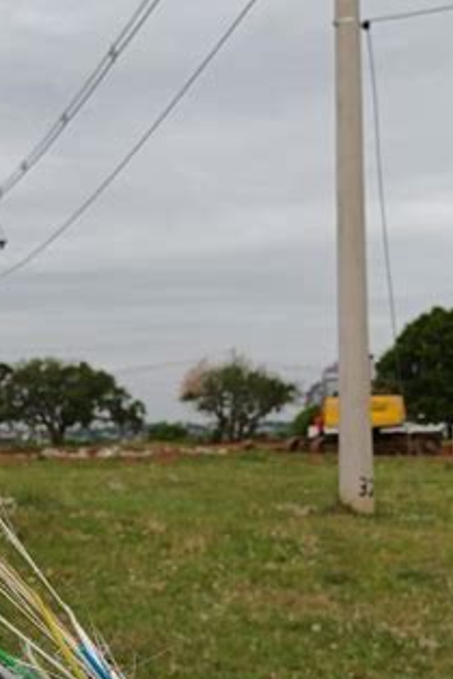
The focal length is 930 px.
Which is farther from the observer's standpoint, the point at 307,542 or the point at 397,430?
the point at 397,430

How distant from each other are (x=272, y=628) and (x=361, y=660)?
81 cm

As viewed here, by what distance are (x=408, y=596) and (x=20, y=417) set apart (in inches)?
2244

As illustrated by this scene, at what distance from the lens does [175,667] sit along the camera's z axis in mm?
5522

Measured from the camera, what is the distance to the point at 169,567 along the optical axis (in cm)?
819

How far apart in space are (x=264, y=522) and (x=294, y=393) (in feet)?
178

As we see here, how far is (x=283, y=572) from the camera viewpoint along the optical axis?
8.18 m

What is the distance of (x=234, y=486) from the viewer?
1506 cm

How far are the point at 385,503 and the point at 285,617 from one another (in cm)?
642

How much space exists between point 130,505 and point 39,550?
3319 millimetres

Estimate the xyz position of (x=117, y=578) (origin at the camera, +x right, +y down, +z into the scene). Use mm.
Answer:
(-924, 2049, 7725)

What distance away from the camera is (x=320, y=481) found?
15923 mm

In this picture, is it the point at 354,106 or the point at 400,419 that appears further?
the point at 400,419

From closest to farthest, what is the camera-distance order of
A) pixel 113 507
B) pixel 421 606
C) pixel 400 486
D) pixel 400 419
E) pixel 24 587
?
pixel 24 587
pixel 421 606
pixel 113 507
pixel 400 486
pixel 400 419

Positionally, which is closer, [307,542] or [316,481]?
[307,542]

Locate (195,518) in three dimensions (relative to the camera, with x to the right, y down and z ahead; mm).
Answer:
(-366, 2127, 10862)

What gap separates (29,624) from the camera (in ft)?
3.44

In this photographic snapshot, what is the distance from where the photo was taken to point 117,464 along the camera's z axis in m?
22.5

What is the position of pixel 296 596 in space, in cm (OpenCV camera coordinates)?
(58, 211, 754)

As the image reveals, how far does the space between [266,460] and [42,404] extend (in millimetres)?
40774

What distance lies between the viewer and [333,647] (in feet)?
20.3

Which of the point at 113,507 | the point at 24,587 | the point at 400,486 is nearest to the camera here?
the point at 24,587

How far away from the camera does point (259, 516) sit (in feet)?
36.8
